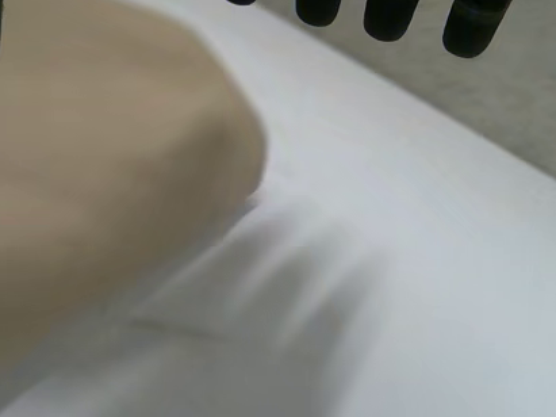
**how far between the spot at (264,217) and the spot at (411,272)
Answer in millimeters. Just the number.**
89

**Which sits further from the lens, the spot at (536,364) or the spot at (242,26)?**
spot at (242,26)

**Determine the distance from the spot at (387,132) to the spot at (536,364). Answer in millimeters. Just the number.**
253

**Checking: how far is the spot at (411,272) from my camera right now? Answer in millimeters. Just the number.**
304

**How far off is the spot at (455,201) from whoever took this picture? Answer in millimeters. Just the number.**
420

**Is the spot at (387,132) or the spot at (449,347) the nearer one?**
spot at (449,347)

